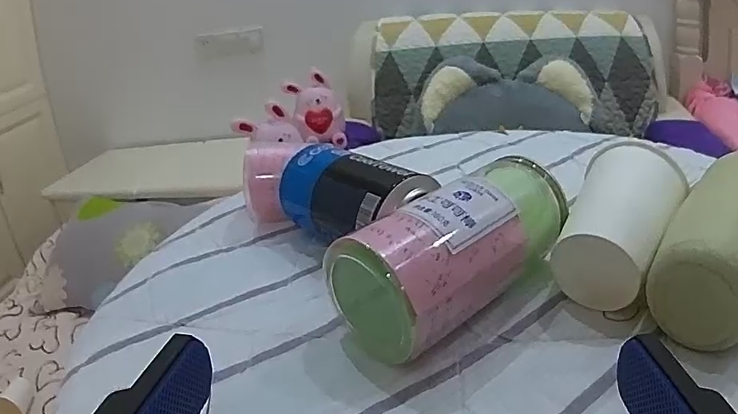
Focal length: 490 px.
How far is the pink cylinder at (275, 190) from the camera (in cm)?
37.2
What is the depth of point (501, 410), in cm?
19.5
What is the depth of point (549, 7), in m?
1.166
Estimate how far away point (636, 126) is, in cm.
100.4
